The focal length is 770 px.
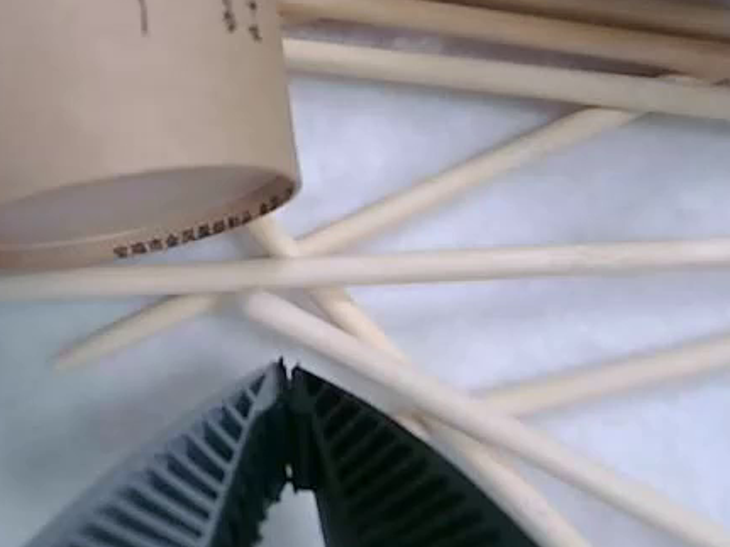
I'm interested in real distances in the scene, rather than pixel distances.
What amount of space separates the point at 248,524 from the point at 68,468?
5.0cm

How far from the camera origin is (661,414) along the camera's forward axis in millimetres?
130

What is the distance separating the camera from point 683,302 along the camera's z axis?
13.0 cm

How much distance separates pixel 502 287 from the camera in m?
0.13

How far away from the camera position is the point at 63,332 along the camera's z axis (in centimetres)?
13.7

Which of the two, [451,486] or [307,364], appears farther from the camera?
[307,364]

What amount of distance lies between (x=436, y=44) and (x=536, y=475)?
76mm

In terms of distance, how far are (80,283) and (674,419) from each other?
101 mm

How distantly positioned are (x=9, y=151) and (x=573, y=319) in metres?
0.09

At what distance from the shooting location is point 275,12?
0.10m

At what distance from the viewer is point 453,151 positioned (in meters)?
0.13

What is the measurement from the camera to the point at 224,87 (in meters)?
0.09

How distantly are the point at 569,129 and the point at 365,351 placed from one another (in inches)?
1.99

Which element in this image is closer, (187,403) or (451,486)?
(451,486)

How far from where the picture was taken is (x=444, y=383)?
127 mm

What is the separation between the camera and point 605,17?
13.1 centimetres

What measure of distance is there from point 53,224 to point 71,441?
0.180 ft

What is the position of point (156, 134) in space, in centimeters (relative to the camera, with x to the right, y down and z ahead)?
(-2.3, -1.5, 8.2)

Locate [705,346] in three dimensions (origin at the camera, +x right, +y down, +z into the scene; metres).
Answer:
(0.054, 0.012, 0.129)

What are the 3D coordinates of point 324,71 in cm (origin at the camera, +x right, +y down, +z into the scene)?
(-0.7, -3.6, 13.5)
